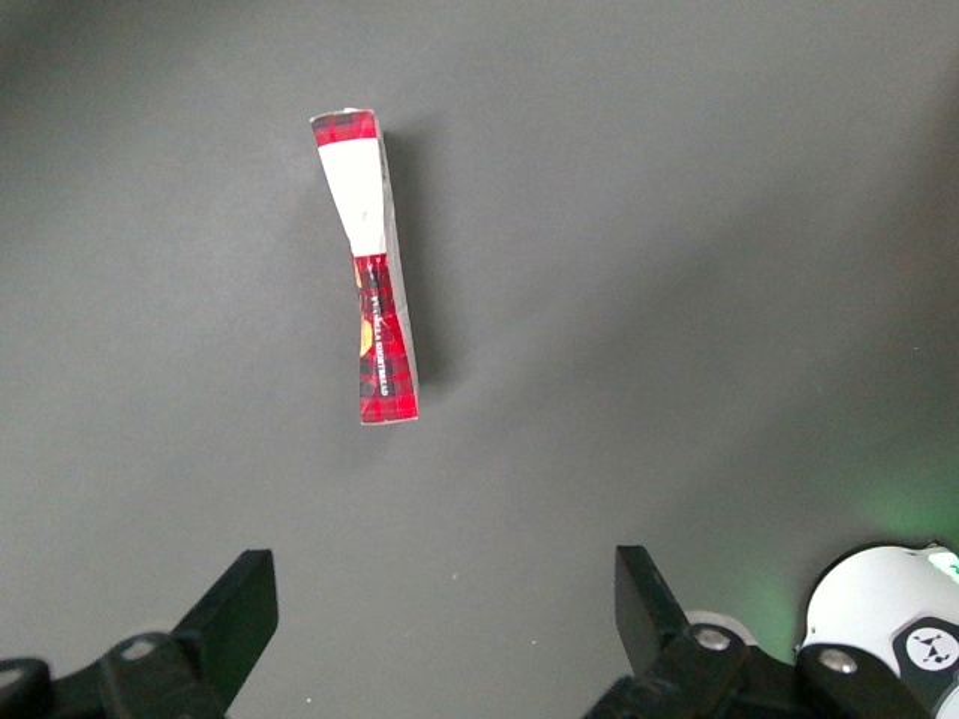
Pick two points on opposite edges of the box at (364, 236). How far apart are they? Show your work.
Real size ≈ 21.0 cm
Opposite edges: (344, 110), (395, 421)
Apparent size = √((395 - 344)² + (421 - 110)²) = 315 px
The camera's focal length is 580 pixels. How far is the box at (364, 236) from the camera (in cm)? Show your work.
Depth = focal length · real size / apparent size = 580 · 21.0 / 315 = 38.7 cm
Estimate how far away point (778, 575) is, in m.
0.595
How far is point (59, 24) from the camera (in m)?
0.434
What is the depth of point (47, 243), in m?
0.470
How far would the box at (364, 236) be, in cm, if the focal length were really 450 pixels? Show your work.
Depth = focal length · real size / apparent size = 450 · 21.0 / 315 = 30.0 cm
